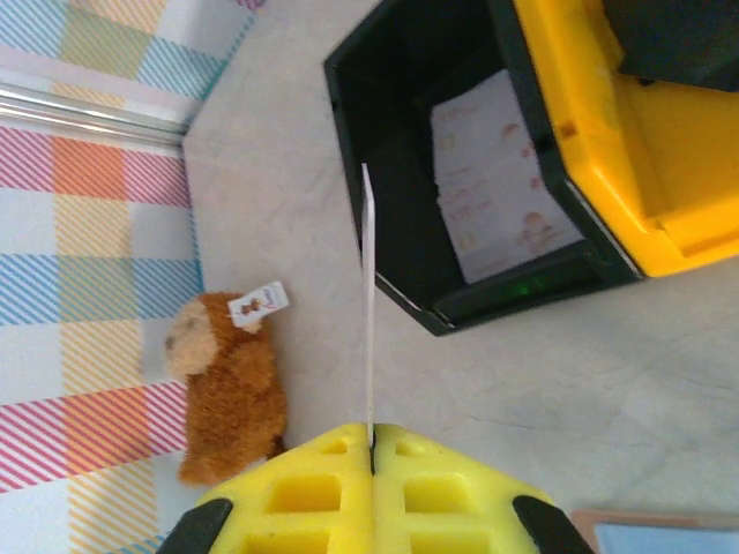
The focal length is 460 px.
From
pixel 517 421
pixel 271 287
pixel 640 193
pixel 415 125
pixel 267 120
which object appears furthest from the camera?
pixel 267 120

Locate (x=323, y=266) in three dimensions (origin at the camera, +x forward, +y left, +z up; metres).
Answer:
(0.412, 0.036, 0.011)

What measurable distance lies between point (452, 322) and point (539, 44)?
0.486 ft

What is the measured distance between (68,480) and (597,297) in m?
0.55

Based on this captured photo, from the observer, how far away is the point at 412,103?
0.31 meters

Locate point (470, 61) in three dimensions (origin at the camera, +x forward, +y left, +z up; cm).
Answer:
(28.5, -6.7, 13.7)

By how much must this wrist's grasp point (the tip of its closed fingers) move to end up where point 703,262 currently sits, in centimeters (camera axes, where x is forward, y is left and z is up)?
(8.2, -13.1, 4.1)

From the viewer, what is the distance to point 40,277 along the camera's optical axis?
21.22 inches

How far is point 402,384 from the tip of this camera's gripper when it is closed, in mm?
251

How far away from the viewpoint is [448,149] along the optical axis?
297mm

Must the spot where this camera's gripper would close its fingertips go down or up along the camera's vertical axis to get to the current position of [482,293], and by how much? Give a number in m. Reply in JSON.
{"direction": "up", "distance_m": 0.027}

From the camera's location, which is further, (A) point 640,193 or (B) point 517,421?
(B) point 517,421

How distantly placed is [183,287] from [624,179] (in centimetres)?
59.8

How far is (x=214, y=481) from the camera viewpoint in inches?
16.26

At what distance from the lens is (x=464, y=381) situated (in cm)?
29.7

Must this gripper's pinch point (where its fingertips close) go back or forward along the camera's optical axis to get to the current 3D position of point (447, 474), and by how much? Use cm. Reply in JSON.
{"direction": "back", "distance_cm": 2.4}

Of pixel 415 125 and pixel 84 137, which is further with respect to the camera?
pixel 84 137

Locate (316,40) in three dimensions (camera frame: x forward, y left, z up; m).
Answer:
(0.424, 0.044, 0.224)

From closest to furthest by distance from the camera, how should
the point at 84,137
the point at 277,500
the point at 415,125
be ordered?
the point at 277,500 → the point at 415,125 → the point at 84,137

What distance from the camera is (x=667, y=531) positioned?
200 mm

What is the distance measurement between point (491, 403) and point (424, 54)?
218mm

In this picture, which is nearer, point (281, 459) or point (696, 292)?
point (281, 459)

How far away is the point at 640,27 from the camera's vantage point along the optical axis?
21.0 centimetres

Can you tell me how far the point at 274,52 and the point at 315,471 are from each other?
1.639ft

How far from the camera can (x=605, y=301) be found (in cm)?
23.2

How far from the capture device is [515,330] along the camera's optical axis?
0.27 meters

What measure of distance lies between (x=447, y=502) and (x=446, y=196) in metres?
0.25
